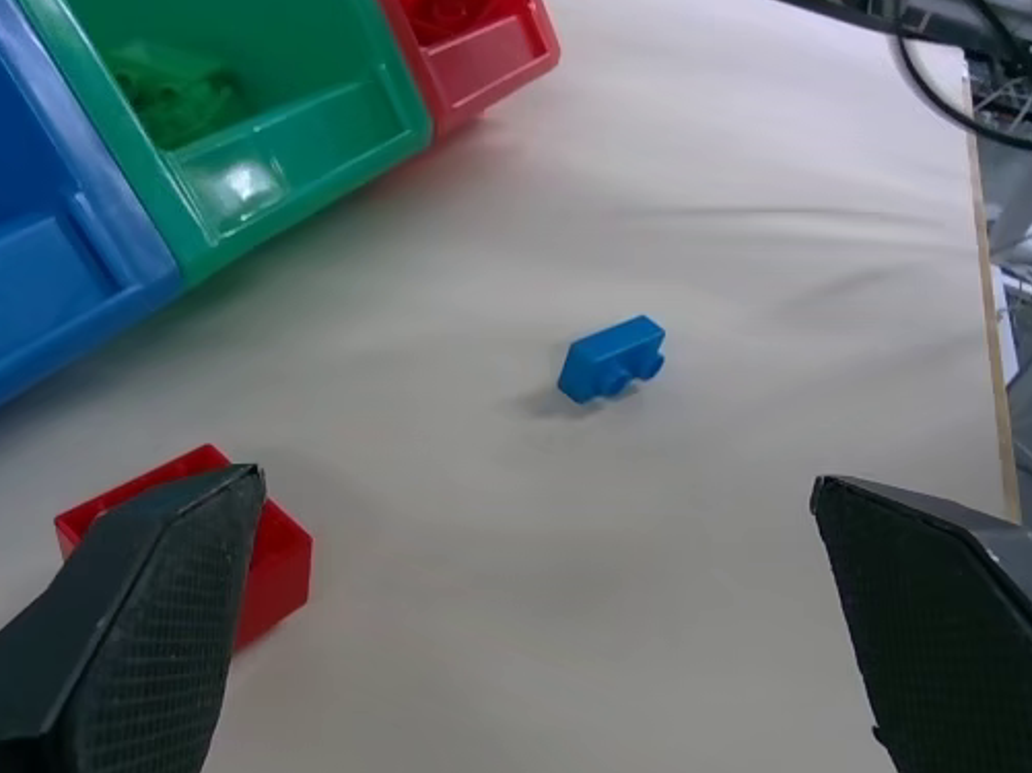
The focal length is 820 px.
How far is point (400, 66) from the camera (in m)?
0.253
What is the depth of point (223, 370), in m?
0.206
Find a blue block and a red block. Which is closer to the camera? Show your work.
Blue block: at (612, 357), depth ≈ 22.0 cm
Red block: at (277, 567), depth ≈ 14.0 cm
Compare the depths: 14.0 < 22.0
Answer: red block
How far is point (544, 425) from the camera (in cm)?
21.2
